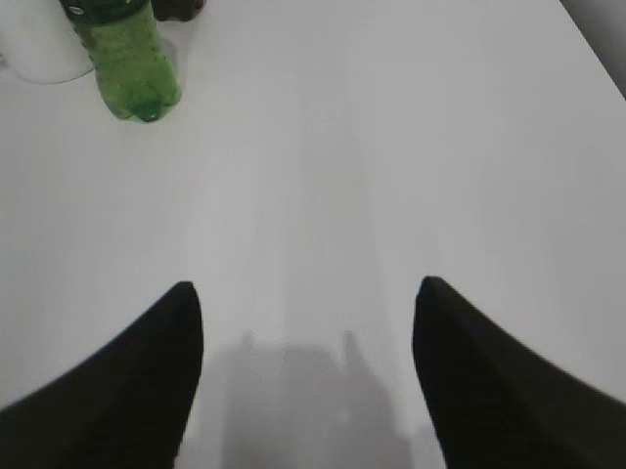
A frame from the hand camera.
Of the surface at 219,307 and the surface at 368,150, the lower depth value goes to the surface at 219,307.
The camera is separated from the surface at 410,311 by thirty centimetres.
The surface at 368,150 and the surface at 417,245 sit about nine centimetres from each other.
